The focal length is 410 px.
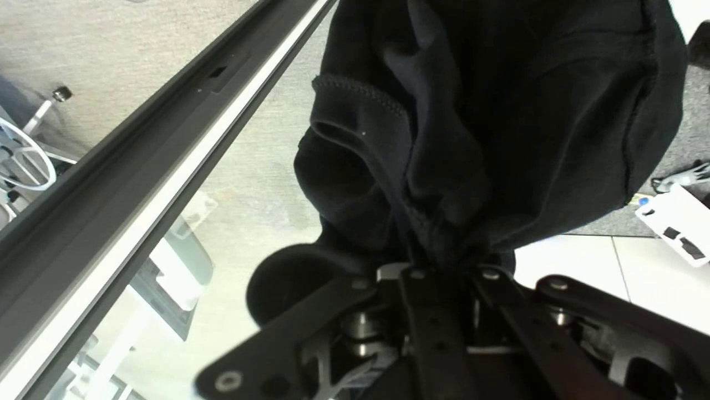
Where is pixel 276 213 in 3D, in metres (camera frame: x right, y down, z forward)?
(-0.441, 0.062, 2.247)

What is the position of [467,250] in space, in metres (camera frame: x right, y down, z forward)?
(0.040, 0.017, 0.146)

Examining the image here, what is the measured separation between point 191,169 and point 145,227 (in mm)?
101

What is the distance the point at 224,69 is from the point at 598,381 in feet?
2.095

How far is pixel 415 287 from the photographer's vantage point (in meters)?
0.121

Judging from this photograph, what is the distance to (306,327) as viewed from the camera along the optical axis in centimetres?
10.0

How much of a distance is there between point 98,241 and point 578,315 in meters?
0.413

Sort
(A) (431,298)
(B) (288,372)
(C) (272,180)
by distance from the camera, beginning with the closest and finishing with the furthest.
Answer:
1. (B) (288,372)
2. (A) (431,298)
3. (C) (272,180)

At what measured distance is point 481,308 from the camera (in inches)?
4.78

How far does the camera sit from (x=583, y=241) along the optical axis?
6.168 feet

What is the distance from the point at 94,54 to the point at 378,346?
206.8 cm

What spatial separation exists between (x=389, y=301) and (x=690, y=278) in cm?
205.9

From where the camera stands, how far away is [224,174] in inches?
83.73

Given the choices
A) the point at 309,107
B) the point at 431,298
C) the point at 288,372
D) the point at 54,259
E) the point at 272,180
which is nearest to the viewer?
the point at 288,372

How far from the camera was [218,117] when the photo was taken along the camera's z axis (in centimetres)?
55.2

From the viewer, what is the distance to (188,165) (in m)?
0.507

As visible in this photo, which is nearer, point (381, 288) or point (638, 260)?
point (381, 288)

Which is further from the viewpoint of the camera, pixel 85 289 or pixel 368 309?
pixel 85 289

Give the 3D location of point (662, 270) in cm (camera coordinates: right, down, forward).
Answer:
(127.8, 28.4, 170.4)

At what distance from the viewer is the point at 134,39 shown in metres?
1.636

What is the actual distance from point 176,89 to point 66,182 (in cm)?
20.5

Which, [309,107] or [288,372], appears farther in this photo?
[309,107]

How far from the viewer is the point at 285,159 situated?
1.957 meters
